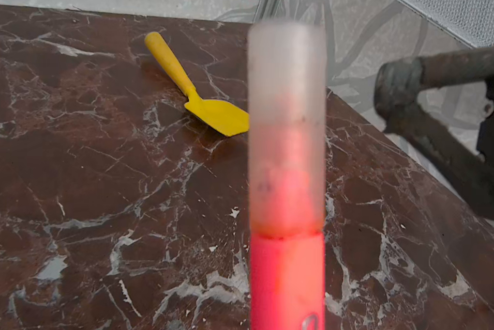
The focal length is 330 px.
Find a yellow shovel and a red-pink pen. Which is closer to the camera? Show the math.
Yellow shovel: at (217, 113), depth ≈ 43.6 cm
Red-pink pen: at (285, 44), depth ≈ 5.7 cm
Comparison: 5.7 < 43.6
Closer to the camera: red-pink pen
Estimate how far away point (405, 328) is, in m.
0.330
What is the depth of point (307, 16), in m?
0.755
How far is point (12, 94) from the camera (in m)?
0.323
